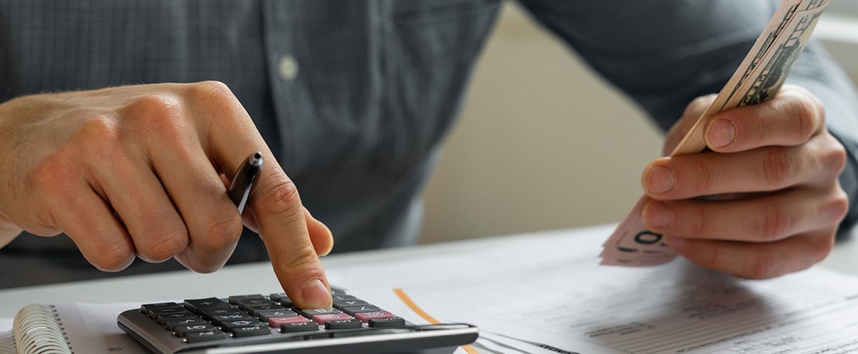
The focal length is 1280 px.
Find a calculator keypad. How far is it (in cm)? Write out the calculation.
Position in the image: (264, 316)
Edges: (142, 311), (403, 318)
Span in the image = sqrt((403 - 142)^2 + (318 - 311)^2) = 261 px
Actual span: about 10.0 cm
Distance from the camera = focal length * actual span / span in the image = 1280 * 10.0 / 261 = 49.0 cm
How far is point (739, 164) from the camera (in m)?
0.624
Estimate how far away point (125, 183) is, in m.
0.491
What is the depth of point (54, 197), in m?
0.495
